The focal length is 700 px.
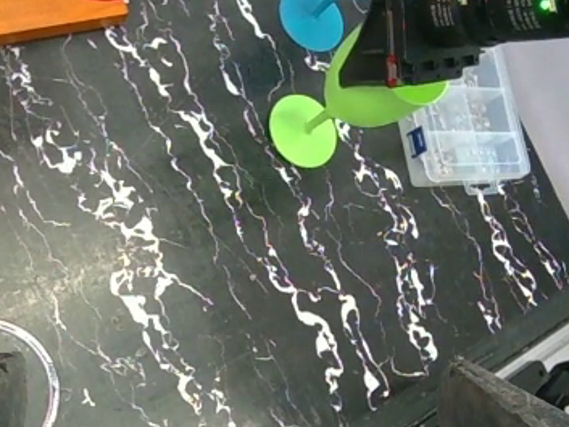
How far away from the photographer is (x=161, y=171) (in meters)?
0.622

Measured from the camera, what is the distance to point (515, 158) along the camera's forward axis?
78.3 cm

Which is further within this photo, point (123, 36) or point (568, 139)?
point (568, 139)

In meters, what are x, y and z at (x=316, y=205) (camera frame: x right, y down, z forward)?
(0.030, -0.006, 0.689)

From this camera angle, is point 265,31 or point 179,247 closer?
point 179,247

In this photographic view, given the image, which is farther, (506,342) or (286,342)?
(506,342)

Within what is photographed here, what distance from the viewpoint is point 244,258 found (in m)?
0.635

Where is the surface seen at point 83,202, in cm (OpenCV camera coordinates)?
(-17.0, -0.9, 58.0)

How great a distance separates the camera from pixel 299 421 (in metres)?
0.613

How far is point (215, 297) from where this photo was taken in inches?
24.05

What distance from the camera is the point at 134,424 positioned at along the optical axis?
546 millimetres

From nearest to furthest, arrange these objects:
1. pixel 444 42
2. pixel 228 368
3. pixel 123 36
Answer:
pixel 444 42 < pixel 228 368 < pixel 123 36

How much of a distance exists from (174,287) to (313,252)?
0.146 m

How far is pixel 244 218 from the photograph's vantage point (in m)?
0.647

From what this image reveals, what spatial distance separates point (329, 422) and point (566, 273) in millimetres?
366

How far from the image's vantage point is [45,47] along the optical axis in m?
0.606

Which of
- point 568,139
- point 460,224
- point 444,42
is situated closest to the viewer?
point 444,42

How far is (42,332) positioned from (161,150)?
0.194 metres

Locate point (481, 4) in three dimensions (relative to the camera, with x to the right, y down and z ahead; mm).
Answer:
(114, -121, 428)

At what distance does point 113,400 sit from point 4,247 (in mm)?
150

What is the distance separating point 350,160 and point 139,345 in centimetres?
29.3

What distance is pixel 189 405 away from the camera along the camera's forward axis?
571 millimetres

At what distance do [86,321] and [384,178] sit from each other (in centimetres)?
34.5
